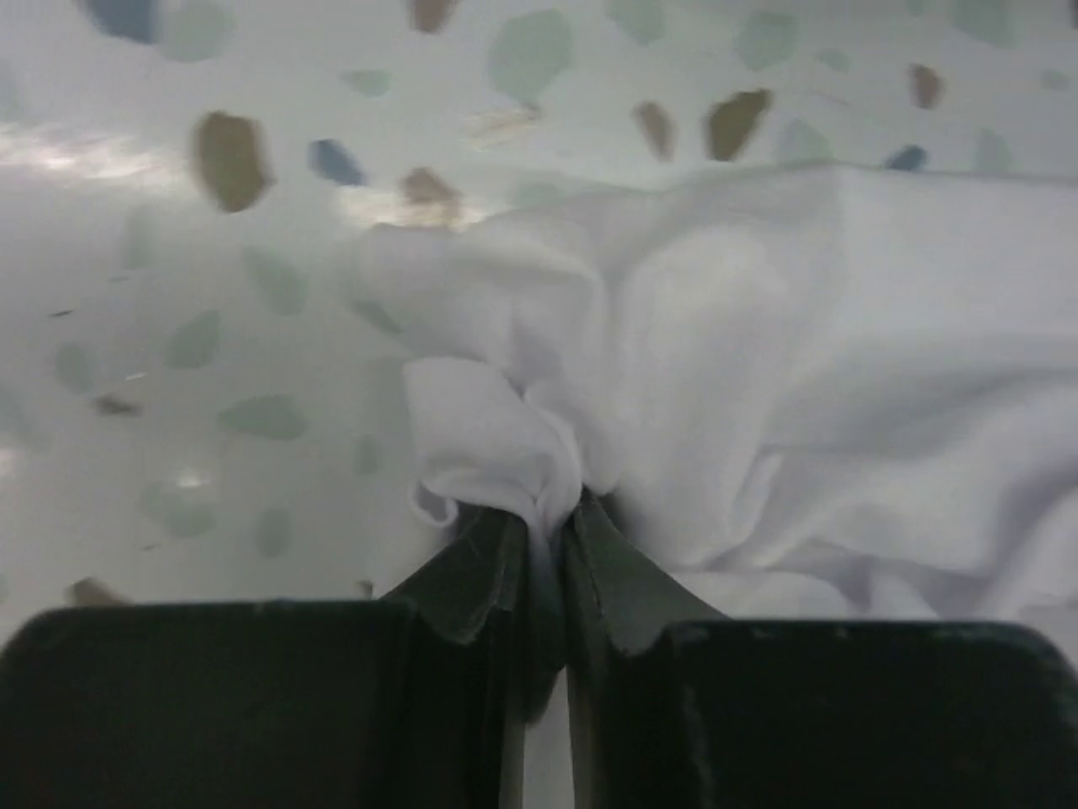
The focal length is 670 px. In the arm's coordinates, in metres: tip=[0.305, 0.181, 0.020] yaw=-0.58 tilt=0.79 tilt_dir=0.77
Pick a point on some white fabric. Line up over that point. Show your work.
White fabric: pixel (814, 366)
Where the gripper would land: (537, 485)
Offset right in the picture ≈ 0.068 m
Offset up in the picture ≈ 0.028 m
Picture right, in the arm's axes = (cos(yaw), sin(yaw)) = (cos(-0.58), sin(-0.58)) = (0.836, -0.548)
Picture up, in the arm's axes = (-sin(yaw), cos(yaw)) = (0.548, 0.836)
Move = offset right * picture right + offset up * picture up = 0.068 * (0.836, -0.548) + 0.028 * (0.548, 0.836) = (0.072, -0.014) m
Goal = tip + move = (0.305, 0.181) + (0.072, -0.014) = (0.377, 0.167) m
Distance to move = sqrt(0.072^2 + (-0.014)^2) = 0.073 m
Lined up to begin with (within 0.02 m)? 0.073 >= 0.02, so no
